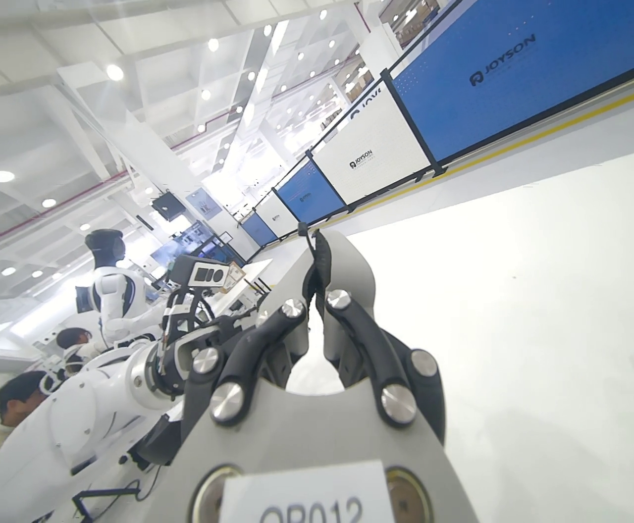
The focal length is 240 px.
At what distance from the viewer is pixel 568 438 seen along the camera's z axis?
0.15 metres

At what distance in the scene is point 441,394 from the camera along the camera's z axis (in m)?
0.07

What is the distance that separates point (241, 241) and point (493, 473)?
193.50 inches

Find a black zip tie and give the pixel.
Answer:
(308,240)

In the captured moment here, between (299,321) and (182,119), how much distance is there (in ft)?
25.96

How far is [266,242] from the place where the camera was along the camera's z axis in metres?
4.84

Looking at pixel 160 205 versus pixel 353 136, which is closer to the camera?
pixel 353 136

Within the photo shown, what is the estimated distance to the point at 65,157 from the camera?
4993 mm

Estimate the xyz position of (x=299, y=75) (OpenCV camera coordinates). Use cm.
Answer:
(-62.5, -530.0, 670.6)

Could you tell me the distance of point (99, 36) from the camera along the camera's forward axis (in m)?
3.70

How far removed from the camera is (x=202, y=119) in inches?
248.86

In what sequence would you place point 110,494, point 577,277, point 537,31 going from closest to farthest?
point 577,277 → point 537,31 → point 110,494

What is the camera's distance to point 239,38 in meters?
5.24

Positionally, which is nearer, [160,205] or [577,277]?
[577,277]

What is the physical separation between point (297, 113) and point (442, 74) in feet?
19.54

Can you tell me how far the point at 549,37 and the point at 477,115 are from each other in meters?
0.52

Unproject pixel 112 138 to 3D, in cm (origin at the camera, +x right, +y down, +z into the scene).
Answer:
(-370.9, -200.0, 390.2)

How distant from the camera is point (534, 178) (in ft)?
4.20
